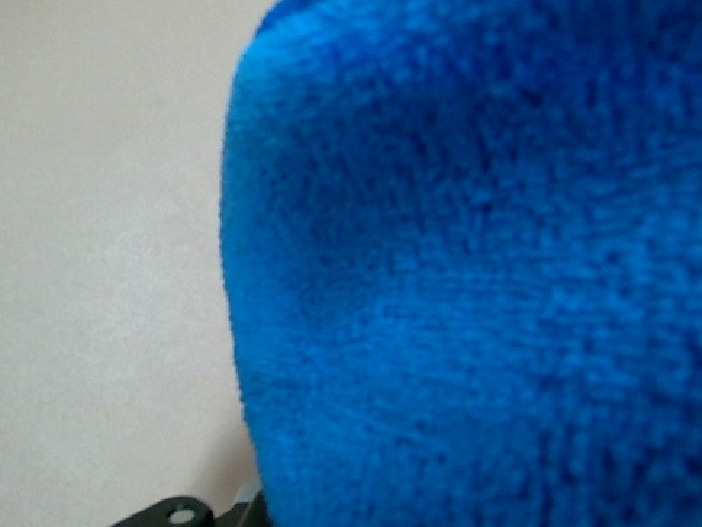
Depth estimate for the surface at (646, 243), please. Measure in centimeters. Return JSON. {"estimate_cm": 6.8}
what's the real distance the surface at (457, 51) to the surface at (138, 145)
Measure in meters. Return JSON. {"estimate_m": 0.321}
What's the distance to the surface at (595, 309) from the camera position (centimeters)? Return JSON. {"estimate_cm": 7.0}
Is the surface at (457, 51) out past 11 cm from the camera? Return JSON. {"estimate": false}
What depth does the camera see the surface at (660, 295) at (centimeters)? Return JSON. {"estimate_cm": 6.6}
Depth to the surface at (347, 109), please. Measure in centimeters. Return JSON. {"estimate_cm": 8.2}
